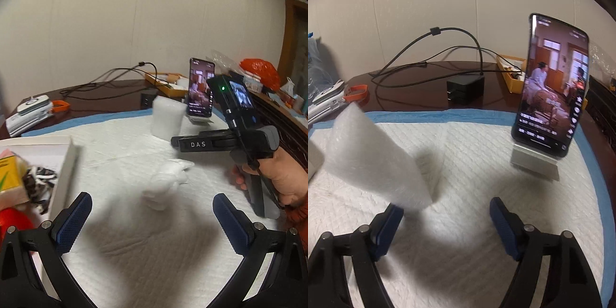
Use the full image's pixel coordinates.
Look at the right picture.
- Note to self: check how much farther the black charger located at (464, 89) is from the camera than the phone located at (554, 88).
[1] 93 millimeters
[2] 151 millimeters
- [1] 93 millimeters
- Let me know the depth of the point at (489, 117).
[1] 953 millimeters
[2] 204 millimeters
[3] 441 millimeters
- [2] 204 millimeters
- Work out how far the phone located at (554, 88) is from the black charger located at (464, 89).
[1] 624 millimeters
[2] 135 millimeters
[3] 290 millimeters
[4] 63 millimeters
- [2] 135 millimeters
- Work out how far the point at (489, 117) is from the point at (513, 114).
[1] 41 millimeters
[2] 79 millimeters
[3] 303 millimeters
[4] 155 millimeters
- [1] 41 millimeters
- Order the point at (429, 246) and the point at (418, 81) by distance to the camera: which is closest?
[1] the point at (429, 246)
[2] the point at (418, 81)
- [1] the point at (429, 246)
